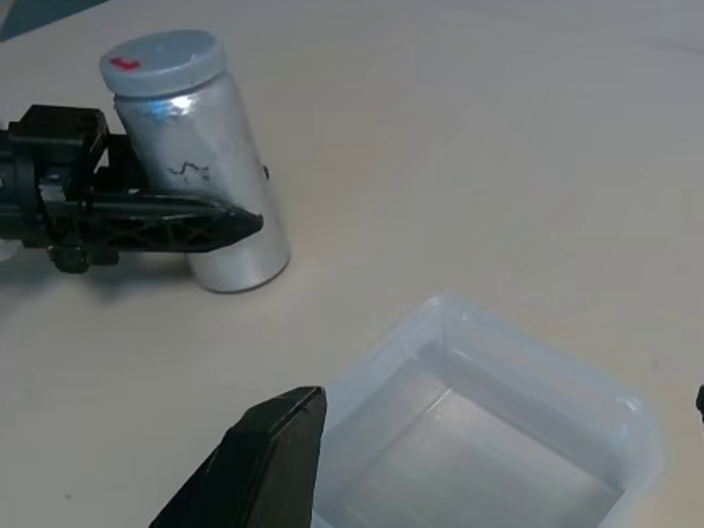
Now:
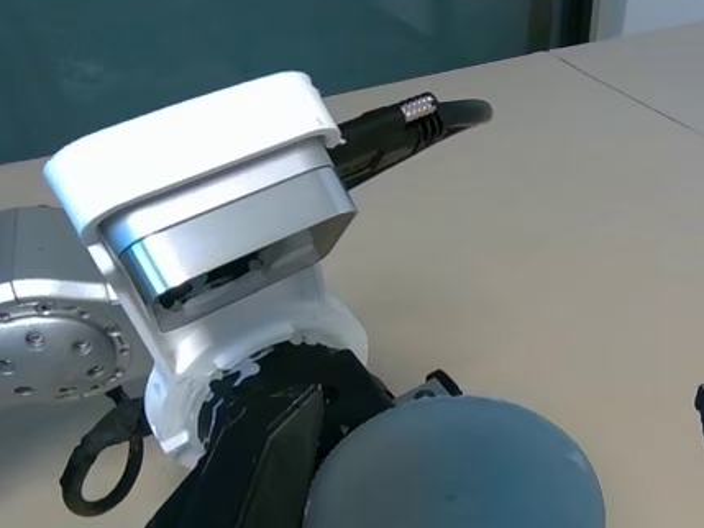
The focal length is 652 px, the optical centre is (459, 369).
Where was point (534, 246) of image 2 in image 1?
[265, 112]
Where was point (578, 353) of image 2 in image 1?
[324, 179]
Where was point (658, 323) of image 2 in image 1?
[392, 137]
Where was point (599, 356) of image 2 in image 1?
[344, 175]
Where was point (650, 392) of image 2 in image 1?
[394, 188]
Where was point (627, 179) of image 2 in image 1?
[343, 38]
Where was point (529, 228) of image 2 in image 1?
[258, 99]
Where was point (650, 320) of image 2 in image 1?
[384, 137]
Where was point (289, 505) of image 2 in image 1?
on the gripper
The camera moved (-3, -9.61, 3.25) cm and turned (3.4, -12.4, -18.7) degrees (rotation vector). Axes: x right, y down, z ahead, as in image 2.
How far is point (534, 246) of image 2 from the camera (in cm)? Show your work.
In image 1: (265, 112)
Lens distortion: small
With the camera's turn undone = (265, 112) rotated by (-3.4, 12.4, 18.7) degrees = (493, 137)
Shift in y = 137 - 246 = -109 px
Pixels from centre = 137 - 369 = -232 px
Depth = (focal length * move down - pixels from centre * move ahead) / shift = (652 * (-9.61) - (-232) * 3.25) / (-109) = (-6265.72 - (-754)) / (-109) = -5511.72 / (-109) = 50.6 cm
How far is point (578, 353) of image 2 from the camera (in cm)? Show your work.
In image 1: (324, 179)
Lens distortion: small
With the camera's turn undone = (324, 179) rotated by (-3.4, 12.4, 18.7) degrees = (525, 212)
Shift in y = 212 - 353 = -141 px
Pixels from centre = 212 - 369 = -157 px
Depth = (focal length * move down - pixels from centre * move ahead) / shift = (652 * (-9.61) - (-157) * 3.25) / (-141) = (-6265.72 - (-510.25)) / (-141) = -5755.47 / (-141) = 40.8 cm
